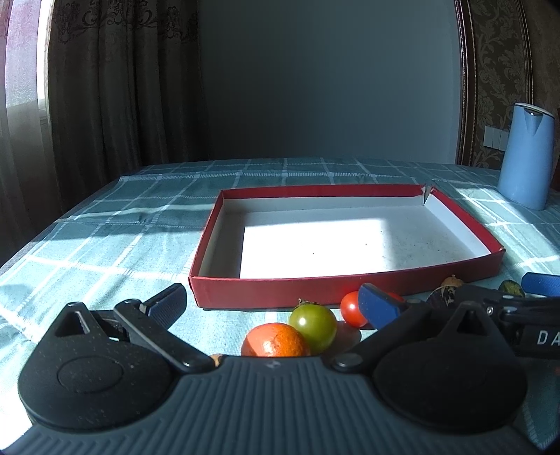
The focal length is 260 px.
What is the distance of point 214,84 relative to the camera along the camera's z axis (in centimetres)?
117.2

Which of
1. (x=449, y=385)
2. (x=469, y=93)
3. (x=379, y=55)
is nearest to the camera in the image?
(x=449, y=385)

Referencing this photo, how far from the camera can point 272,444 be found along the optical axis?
35 mm

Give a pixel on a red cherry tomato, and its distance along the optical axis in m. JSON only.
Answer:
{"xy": [350, 308], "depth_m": 0.178}

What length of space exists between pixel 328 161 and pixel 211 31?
1028 millimetres

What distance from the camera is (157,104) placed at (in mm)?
887

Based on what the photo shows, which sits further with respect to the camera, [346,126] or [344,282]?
[346,126]

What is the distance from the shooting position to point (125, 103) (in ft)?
2.404

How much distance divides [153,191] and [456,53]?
121.0cm

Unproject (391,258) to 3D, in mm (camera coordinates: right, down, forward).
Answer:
(127, 39, 257)

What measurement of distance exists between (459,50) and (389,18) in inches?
13.12

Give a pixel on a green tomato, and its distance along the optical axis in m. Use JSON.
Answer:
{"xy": [313, 324], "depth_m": 0.156}

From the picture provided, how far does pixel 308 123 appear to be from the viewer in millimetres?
1135

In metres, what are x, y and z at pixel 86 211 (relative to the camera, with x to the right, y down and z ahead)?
(-0.340, -0.018, 0.388)

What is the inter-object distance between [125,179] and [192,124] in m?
0.802

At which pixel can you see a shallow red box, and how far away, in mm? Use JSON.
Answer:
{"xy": [245, 289], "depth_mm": 189}

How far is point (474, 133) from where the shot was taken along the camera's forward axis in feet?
2.604

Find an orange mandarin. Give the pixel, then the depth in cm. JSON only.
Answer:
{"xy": [275, 341], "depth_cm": 13.2}

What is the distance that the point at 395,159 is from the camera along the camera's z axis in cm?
106.6

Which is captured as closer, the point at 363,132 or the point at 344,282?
the point at 344,282

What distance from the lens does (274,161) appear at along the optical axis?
62.5cm
